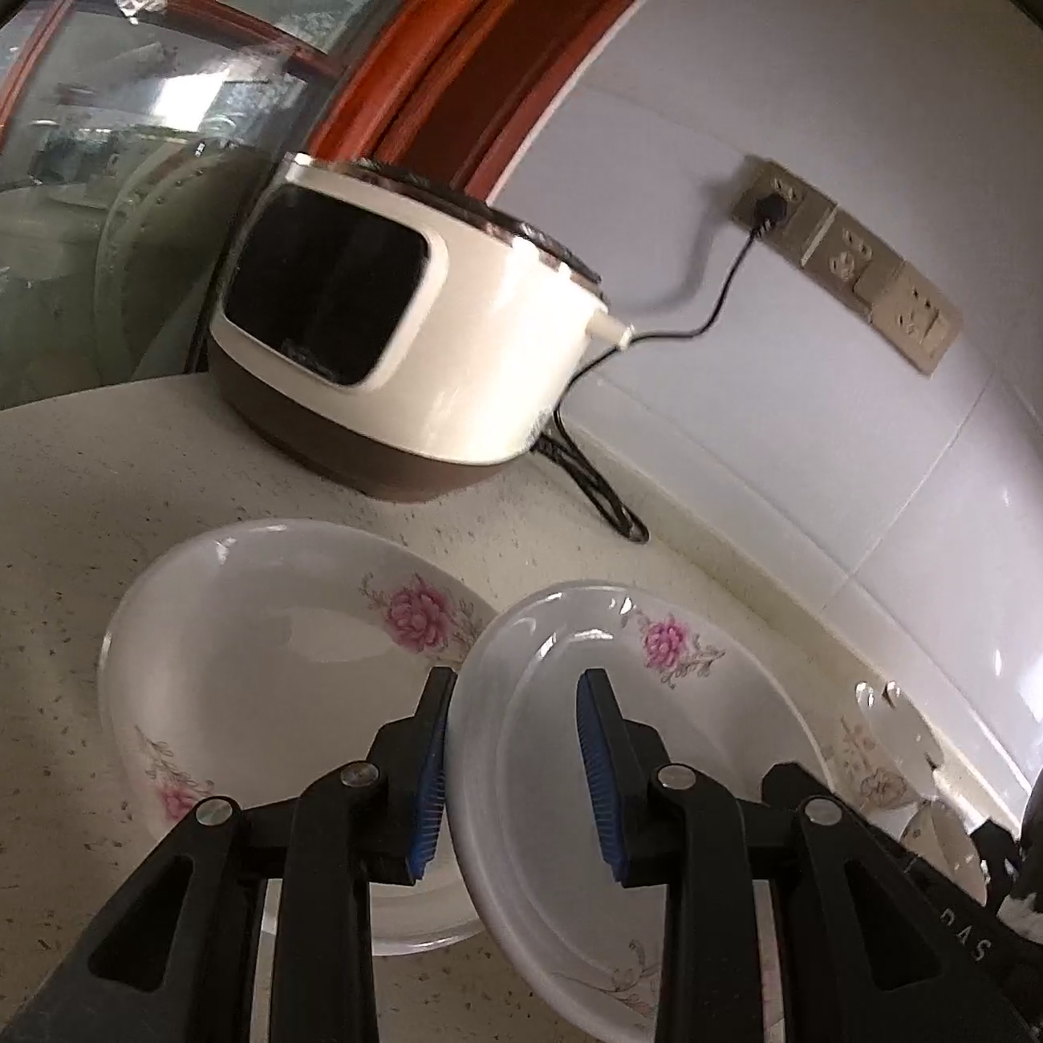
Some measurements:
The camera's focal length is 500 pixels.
**Question:** If the image were rotated by four quarter turns, would the wall socket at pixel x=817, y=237 sit on the right or left?
a. right b. left
**Answer:** a

**Question:** If the camera may only move in a straight line, which of the pink flower at pixel x=416, y=617 or the wall socket is the shorter trip to bump?
a. the wall socket b. the pink flower
**Answer:** b

**Question:** If x were measured leftward from the right edge, which of the wall socket and the image centre would have the higher x, the object or the centre?
a. the object b. the centre
**Answer:** b

